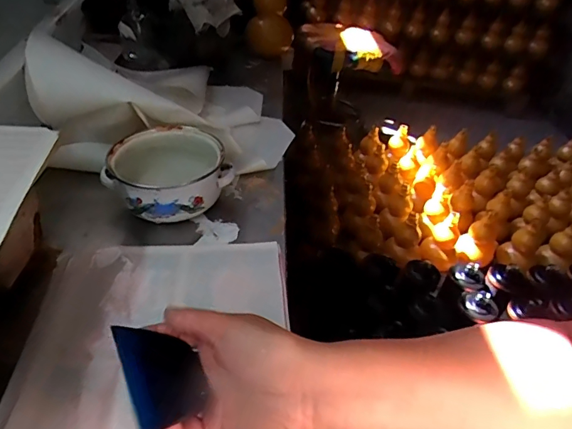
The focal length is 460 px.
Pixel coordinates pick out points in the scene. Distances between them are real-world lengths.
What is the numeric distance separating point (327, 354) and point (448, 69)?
2131mm

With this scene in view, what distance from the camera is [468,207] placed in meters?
1.291

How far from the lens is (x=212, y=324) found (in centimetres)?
31.4

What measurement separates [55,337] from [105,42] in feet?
2.504

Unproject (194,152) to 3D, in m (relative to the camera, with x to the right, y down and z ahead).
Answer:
(-0.122, -0.082, 0.614)

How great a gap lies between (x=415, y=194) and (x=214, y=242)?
96.5cm

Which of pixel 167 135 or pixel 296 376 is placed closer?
pixel 296 376

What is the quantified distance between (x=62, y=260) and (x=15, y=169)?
13.5 centimetres

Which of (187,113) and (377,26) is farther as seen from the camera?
(377,26)

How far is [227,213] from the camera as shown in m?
0.580

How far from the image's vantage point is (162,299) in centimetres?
45.9

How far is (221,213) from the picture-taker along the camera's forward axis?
0.578 meters

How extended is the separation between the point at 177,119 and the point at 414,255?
0.768 meters

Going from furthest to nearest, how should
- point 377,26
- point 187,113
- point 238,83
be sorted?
point 377,26 → point 238,83 → point 187,113

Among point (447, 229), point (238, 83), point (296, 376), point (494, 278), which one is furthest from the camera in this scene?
point (447, 229)

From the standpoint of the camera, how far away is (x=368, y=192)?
1.277 metres

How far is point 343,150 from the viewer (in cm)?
141.1

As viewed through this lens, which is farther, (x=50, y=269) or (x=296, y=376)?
(x=50, y=269)

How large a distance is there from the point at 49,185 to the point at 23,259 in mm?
222

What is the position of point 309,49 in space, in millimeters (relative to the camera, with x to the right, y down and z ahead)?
(88, -617, 1718)

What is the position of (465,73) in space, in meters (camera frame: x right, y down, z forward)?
(0.887, -0.701, 2.281)

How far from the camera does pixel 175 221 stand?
547mm

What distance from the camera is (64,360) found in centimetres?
39.8
